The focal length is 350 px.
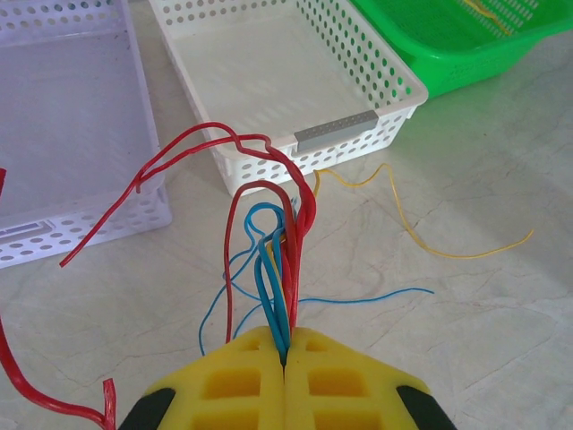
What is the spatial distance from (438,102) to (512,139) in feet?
0.32

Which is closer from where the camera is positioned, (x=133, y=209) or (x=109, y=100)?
(x=133, y=209)

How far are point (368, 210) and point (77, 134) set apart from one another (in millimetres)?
320

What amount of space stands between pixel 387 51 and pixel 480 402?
0.33 meters

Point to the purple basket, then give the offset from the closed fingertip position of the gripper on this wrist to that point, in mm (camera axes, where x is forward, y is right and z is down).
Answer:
(76, 134), offset (283, -221, -123)

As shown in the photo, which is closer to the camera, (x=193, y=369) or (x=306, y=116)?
(x=193, y=369)

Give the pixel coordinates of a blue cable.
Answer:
[364, 300]

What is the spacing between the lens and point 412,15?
52.2 cm

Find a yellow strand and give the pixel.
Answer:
(448,255)

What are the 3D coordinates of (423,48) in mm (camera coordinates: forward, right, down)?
(339, 138, -163)

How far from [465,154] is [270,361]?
1.342 feet

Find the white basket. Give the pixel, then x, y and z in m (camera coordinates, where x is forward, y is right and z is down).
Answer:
(394, 85), at (0.364, 0.117, -0.136)

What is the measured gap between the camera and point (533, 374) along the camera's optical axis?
0.962 ft

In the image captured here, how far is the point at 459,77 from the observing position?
0.41 metres

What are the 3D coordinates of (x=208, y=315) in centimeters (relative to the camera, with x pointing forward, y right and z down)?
(29.8, -6.2, 8.5)

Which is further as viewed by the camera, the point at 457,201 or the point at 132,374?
the point at 457,201

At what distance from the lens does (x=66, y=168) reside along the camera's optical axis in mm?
355

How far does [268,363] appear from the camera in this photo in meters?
0.07

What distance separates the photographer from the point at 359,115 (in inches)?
12.16

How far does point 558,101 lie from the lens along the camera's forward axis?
1.518 ft

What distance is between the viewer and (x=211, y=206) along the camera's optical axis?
13.74 inches
